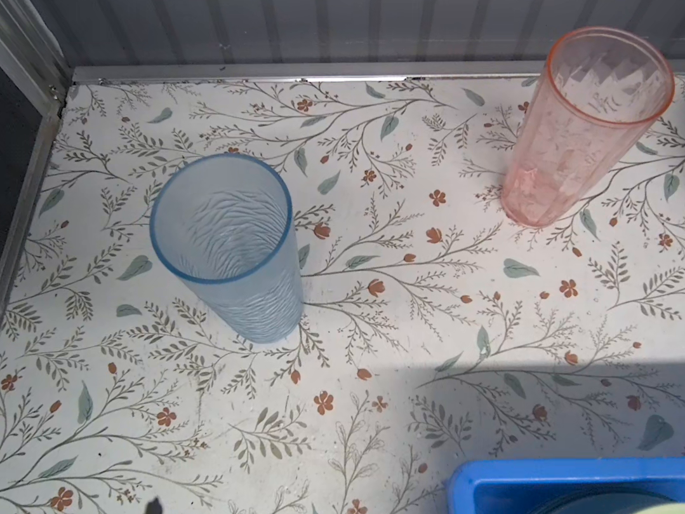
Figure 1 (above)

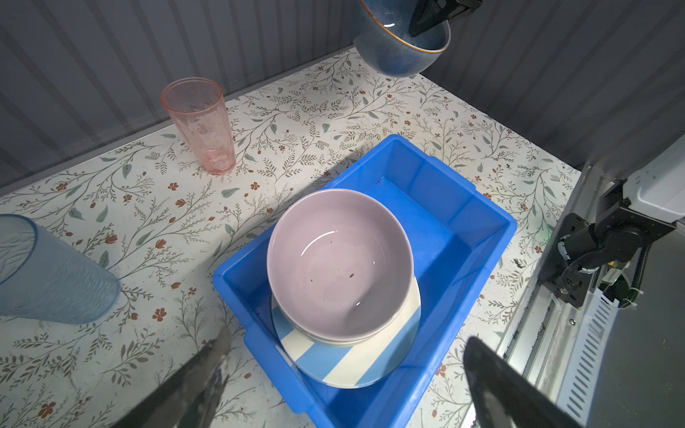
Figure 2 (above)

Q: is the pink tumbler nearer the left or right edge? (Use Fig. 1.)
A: right
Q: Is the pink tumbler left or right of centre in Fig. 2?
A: left
